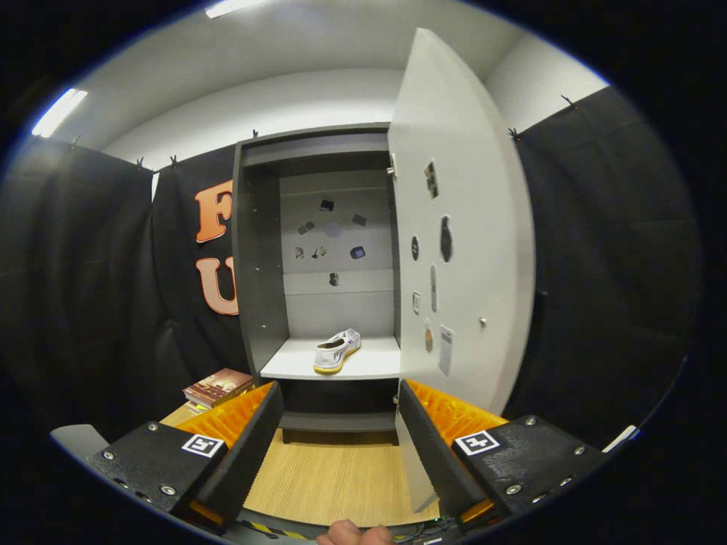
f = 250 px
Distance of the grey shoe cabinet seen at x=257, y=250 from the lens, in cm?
56.0cm
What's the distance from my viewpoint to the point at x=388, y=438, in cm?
55.1cm
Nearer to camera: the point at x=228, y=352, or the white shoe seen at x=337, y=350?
the white shoe seen at x=337, y=350
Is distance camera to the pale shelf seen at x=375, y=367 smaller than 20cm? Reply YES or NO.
NO
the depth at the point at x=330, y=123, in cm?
107.9cm
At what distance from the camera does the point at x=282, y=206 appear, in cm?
75.0cm
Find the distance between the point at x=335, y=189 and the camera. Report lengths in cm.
75.3cm
